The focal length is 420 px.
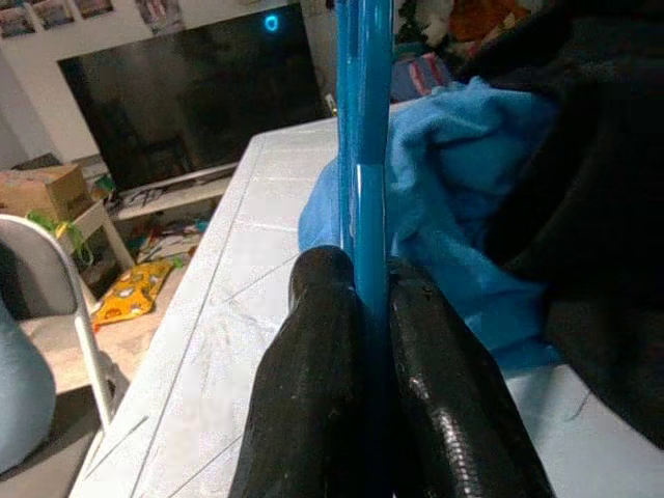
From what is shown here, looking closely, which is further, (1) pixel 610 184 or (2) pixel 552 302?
(2) pixel 552 302

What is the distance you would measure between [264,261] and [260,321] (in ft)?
0.259

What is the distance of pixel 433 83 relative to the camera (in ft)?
5.590

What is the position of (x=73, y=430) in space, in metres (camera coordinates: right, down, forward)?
(-0.425, 0.288, 0.675)

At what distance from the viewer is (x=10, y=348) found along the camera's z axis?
637mm

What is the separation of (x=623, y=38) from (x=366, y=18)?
0.608ft

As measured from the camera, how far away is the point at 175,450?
195mm

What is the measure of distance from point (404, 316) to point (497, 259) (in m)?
0.123

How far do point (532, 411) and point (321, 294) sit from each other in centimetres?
13.9

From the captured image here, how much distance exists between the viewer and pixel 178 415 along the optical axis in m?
0.214

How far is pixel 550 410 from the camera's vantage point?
0.557ft

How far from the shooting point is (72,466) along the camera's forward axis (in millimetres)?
614

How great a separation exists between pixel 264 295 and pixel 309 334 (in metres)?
0.236

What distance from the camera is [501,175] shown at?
0.187 metres

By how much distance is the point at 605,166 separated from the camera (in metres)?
0.131

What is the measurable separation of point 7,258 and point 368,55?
810mm

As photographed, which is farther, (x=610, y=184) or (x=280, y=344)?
(x=610, y=184)

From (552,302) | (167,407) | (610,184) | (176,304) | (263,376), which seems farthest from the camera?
(176,304)

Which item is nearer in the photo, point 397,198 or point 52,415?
point 397,198

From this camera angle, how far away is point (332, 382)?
0.194 feet

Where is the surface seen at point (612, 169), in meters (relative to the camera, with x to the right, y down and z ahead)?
(0.084, -0.025, 0.130)

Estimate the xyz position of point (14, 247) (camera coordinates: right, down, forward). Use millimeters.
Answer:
(-523, -4, 679)

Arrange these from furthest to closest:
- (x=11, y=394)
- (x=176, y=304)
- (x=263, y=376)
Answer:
1. (x=11, y=394)
2. (x=176, y=304)
3. (x=263, y=376)
